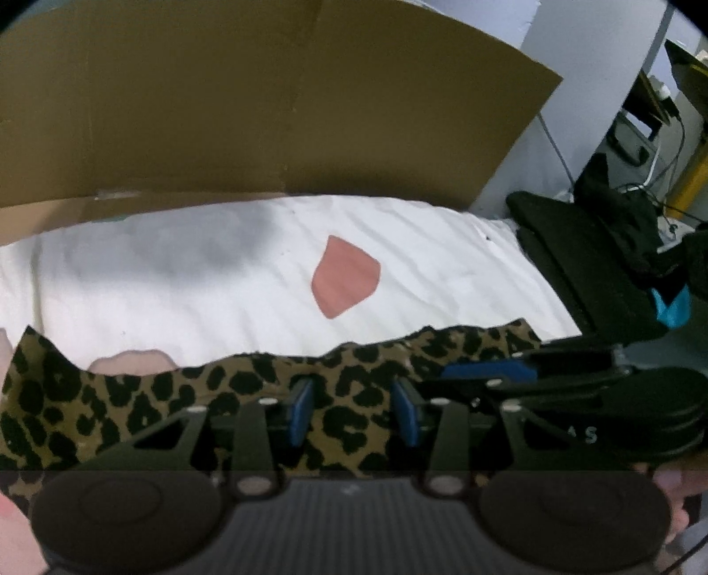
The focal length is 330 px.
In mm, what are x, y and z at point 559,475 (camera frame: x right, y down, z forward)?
(44, 35, 53)

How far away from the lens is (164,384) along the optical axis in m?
0.14

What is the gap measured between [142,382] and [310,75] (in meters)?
0.27

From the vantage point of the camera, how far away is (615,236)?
404 mm

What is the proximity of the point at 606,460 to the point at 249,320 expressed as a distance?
0.635ft

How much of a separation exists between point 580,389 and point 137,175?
39.7 centimetres

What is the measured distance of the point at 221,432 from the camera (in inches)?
3.51

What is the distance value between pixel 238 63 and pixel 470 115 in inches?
8.93

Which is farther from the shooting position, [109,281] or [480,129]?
[480,129]

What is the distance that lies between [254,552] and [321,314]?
17.9 cm

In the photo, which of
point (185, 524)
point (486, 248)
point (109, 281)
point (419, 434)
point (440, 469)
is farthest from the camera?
point (486, 248)

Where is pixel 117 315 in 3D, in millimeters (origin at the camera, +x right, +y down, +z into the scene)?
(-154, 1, 168)

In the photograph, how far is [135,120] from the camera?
0.704 feet

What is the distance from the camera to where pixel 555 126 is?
0.33 m

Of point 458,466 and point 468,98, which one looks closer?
point 458,466

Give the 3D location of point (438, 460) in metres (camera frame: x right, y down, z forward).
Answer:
(0.020, 0.035, 0.070)

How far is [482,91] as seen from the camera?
0.24 meters

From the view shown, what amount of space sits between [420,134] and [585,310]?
0.820 feet

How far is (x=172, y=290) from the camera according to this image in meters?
0.19

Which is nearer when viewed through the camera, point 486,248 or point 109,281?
point 109,281

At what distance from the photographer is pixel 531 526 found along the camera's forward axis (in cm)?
4.1

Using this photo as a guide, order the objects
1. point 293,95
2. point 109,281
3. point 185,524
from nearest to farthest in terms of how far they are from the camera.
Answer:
point 185,524 < point 109,281 < point 293,95

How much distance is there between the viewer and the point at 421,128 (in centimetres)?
28.4
